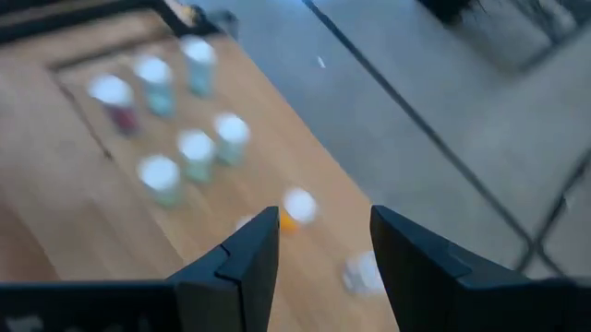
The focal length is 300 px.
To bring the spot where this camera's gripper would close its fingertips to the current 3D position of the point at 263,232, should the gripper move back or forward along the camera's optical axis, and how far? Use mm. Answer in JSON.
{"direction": "back", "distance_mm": 27}

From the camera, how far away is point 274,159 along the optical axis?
1.099 feet

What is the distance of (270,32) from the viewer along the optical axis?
179.3 cm

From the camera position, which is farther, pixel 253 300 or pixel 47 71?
pixel 47 71

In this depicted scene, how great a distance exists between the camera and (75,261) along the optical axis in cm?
36.4

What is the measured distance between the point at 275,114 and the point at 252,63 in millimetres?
80

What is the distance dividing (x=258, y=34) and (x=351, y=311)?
1.759 meters

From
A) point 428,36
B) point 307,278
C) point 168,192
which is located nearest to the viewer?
point 168,192

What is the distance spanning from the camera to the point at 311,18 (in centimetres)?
194.6

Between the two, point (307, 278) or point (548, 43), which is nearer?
point (307, 278)

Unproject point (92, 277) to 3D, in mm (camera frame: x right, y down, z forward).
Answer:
(-256, 135, 363)

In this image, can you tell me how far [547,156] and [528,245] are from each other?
76.7cm

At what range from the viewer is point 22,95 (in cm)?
42.5

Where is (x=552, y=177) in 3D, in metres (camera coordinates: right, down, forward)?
(1.644, 0.070, 1.941)

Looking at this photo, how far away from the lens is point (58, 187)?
1.283 feet

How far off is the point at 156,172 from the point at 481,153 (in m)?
2.032

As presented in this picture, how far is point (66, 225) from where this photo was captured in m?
0.376

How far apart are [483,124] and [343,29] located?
3.702ft

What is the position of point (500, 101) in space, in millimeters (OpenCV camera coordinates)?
(1434, -469, 2138)

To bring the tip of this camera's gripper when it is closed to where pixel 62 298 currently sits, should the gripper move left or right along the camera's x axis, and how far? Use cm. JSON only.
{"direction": "left", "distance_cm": 3.9}

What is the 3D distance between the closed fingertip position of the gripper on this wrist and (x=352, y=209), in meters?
0.234

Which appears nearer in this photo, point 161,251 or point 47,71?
point 161,251

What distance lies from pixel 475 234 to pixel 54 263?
5.664 ft

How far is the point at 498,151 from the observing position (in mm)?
1902

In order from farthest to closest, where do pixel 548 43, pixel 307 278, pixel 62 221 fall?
pixel 548 43 > pixel 62 221 > pixel 307 278

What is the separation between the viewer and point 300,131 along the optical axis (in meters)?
0.360

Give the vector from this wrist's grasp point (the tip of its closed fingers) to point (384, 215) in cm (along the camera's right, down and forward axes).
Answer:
(1.6, -0.3, -1.4)
